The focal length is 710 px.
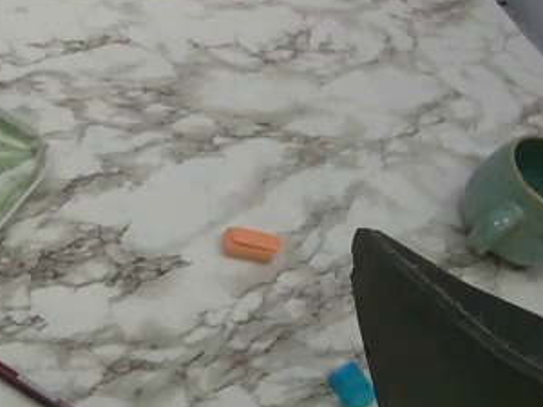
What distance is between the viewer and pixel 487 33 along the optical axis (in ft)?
2.969

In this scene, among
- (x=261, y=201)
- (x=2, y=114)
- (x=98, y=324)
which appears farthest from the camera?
(x=261, y=201)

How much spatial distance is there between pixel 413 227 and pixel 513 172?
0.320 feet

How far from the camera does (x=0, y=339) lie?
468 millimetres

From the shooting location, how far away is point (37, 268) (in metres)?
0.507

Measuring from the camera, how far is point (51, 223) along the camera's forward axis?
53.3 cm

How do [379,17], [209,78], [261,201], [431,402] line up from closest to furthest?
[431,402], [261,201], [209,78], [379,17]

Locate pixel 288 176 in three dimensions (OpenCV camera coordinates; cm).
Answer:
(1.4, -2.5, 64.7)

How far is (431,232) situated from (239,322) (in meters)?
0.218

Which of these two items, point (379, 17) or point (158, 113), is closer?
point (158, 113)

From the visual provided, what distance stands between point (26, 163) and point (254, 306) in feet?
0.701

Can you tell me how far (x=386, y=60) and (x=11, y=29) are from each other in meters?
0.406

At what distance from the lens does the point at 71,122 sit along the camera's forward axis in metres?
0.598

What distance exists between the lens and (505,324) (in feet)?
0.323

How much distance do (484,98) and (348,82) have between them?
0.167 metres

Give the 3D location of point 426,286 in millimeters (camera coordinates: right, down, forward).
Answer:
(23, 12, 112)

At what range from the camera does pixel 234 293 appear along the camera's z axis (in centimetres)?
55.4

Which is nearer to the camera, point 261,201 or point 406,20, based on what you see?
point 261,201

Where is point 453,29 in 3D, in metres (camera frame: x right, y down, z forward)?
(0.219, -0.213, 0.885)

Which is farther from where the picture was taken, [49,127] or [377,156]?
[377,156]

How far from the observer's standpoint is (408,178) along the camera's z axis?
2.293 feet

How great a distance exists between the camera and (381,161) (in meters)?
0.700

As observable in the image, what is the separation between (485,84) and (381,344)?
0.758m
